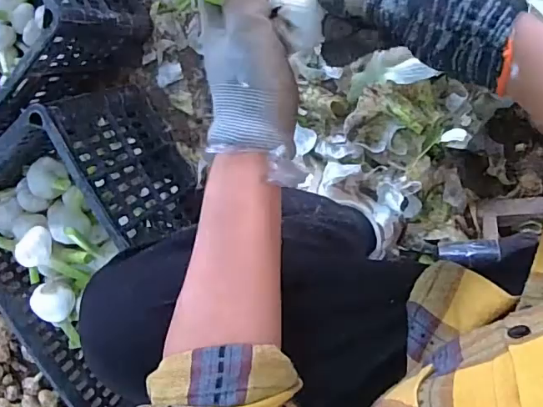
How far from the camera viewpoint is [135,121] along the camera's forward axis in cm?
72.3

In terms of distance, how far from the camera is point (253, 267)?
0.313 m

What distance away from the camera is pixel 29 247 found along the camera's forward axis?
0.644 m

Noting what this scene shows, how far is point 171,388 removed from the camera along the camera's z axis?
295 millimetres

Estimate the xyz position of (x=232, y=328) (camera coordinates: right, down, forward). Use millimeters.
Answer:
(-25, 74, 302)

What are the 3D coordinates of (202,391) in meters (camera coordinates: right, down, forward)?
(-0.043, 0.110, 0.287)

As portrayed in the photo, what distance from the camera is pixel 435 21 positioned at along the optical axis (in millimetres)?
248

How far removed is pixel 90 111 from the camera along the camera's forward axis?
65.2cm

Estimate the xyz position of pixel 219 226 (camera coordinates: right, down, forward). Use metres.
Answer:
(-0.031, 0.014, 0.308)

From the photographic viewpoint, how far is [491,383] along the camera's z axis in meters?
0.238

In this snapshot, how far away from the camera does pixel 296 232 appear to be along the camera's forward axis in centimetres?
53.4

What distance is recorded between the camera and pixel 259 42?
11.13 inches
